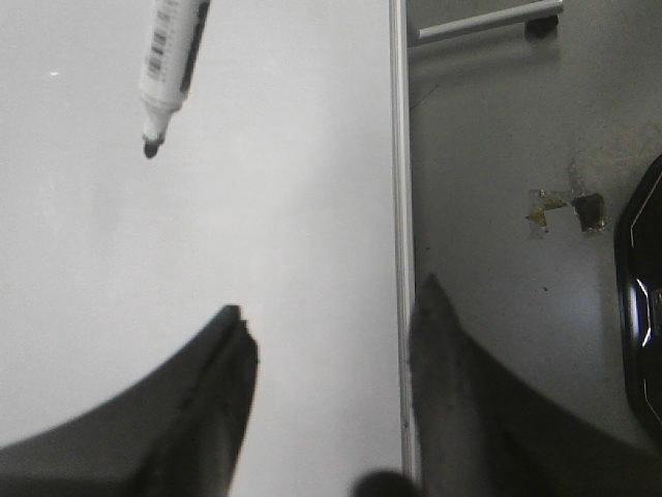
Give me the range from the camera to the spot at pixel 530,416.
about 75 mm

The spot at pixel 560,33 further away than the spot at pixel 216,147? Yes or no?
yes

Which of the two, the spot at pixel 87,454 or the spot at pixel 245,466, is further from the camera?
the spot at pixel 245,466

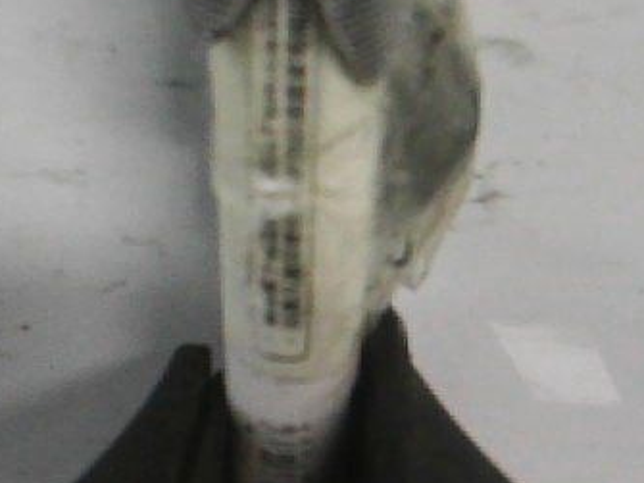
Give me the range from the camera to the spot at pixel 158,251.
about 118 mm

